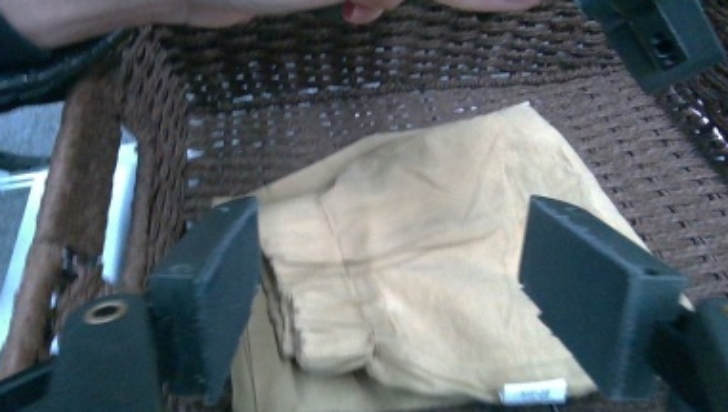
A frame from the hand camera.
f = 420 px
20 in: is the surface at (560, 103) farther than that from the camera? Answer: no
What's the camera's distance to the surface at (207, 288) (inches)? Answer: ~2.7 in
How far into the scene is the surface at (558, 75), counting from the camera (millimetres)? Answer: ~332 mm
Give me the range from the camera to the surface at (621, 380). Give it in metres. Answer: ~0.072 m
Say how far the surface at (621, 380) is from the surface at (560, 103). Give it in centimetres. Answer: ~29.0 cm
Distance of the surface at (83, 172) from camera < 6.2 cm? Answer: no
